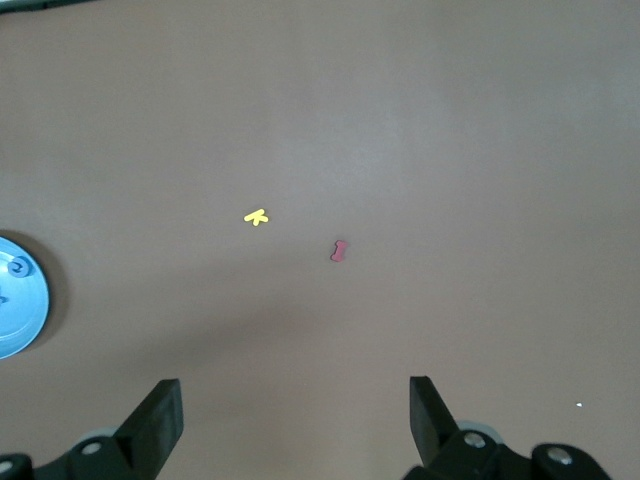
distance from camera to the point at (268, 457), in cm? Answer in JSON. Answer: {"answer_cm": 65.2}
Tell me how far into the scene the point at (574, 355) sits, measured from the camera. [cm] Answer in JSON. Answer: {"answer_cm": 66.0}
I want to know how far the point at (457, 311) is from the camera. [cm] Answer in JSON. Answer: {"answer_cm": 63.8}
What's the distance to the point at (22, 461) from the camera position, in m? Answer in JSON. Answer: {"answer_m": 0.097}
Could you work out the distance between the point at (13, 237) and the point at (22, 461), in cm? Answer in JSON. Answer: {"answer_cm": 64.4}
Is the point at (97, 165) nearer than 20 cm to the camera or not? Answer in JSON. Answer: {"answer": false}
